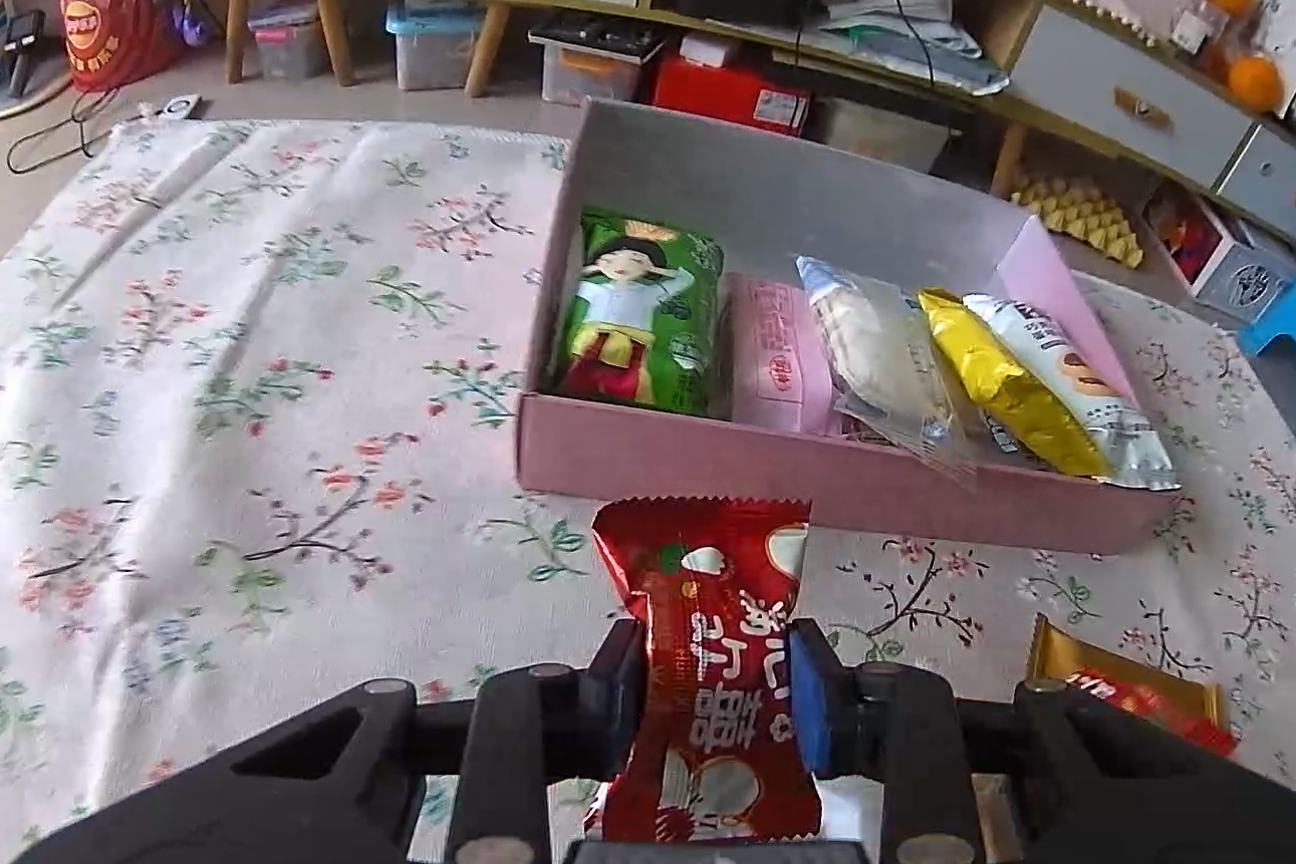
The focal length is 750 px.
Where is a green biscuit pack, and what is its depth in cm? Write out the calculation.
Position in the image: (644, 314)
Opposite edges: (572, 301), (716, 323)
Size in the image = sqrt((716 - 572)**2 + (323 - 301)**2) = 146 px
Actual size ~ 4.7 cm
Depth = focal length * actual size / size in the image = 750 * 4.7 / 146 = 24.1 cm
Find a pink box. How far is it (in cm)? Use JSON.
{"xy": [772, 197], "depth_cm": 35.7}
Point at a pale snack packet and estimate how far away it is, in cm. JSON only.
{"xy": [1123, 437], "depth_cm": 26.0}
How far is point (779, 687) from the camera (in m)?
0.137
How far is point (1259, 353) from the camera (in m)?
1.131
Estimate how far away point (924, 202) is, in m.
0.363
